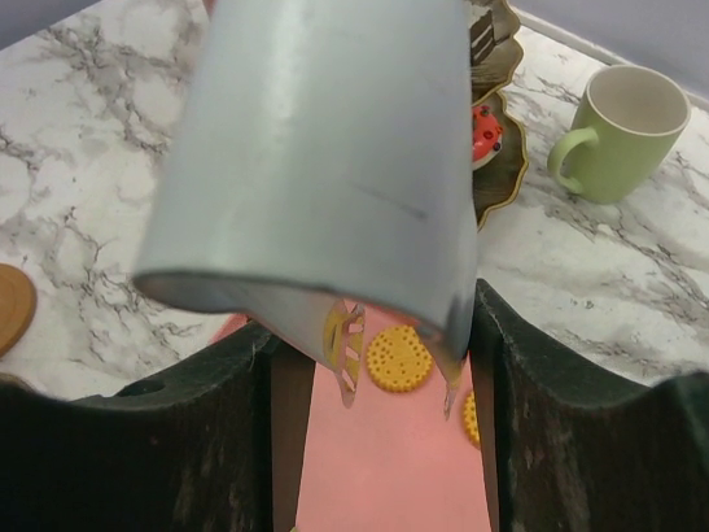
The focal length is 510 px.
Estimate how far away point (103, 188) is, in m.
0.448
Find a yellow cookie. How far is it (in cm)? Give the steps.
Location: (398, 362)
Opposite edges: (379, 333), (415, 389)
Apparent size = √((415 - 379)² + (389 - 333)²) = 67 px
Actual size ≈ 4.7 cm
Depth = focal length · actual size / apparent size = 510 · 4.7 / 67 = 35.8 cm
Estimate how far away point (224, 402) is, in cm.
7.5
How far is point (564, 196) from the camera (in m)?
0.467
